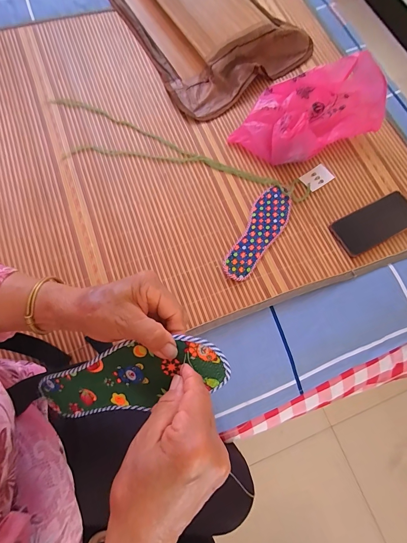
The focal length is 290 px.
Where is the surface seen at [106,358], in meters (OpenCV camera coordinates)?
(-0.093, 0.084, 0.274)

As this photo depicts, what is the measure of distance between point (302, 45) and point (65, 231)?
2.258 feet

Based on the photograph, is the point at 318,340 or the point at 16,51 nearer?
the point at 318,340

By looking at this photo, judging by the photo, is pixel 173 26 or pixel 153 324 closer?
pixel 153 324

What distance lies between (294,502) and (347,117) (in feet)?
3.357

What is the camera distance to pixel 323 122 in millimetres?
590

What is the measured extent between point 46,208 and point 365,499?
1.146m

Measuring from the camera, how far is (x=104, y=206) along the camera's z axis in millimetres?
563

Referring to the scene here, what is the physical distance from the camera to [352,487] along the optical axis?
85.3 centimetres

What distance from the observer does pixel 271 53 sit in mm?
669

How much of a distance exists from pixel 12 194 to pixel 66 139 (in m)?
0.171

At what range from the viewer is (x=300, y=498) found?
846 mm

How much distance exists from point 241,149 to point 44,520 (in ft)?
2.095

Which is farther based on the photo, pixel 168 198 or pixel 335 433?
pixel 335 433

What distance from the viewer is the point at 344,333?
501mm

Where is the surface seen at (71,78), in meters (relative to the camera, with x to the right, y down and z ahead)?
(-0.299, -0.438, 0.649)

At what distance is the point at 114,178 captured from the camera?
0.589 metres

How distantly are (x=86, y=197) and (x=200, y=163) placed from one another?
0.241 m

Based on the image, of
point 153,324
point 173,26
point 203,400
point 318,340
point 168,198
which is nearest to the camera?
point 203,400

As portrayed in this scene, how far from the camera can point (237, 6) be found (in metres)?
0.680

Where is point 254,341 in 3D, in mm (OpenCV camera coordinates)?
(86, 118, 486)

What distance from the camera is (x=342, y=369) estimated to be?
48.8 cm

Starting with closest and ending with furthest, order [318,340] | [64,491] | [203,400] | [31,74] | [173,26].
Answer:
[203,400]
[64,491]
[318,340]
[31,74]
[173,26]
